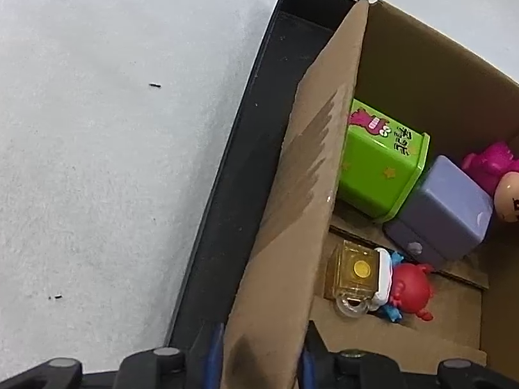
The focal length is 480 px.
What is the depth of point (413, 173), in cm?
22.1
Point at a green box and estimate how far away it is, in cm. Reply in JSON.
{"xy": [385, 155], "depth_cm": 22.1}
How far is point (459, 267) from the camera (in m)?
0.26
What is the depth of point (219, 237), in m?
0.23
